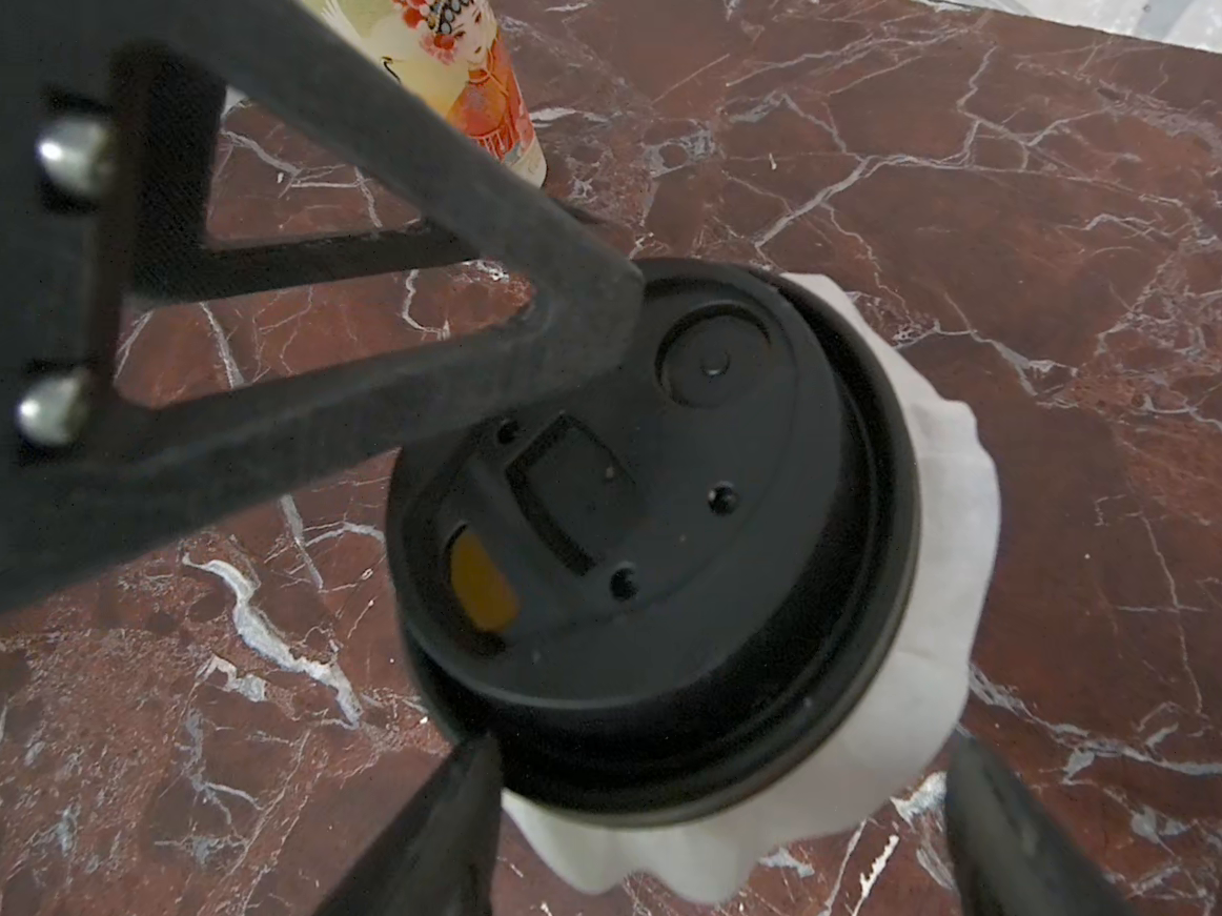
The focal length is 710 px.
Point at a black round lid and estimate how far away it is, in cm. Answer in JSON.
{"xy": [652, 548], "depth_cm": 10.4}
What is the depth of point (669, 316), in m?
0.124
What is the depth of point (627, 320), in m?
0.107
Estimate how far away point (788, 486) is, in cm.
10.3
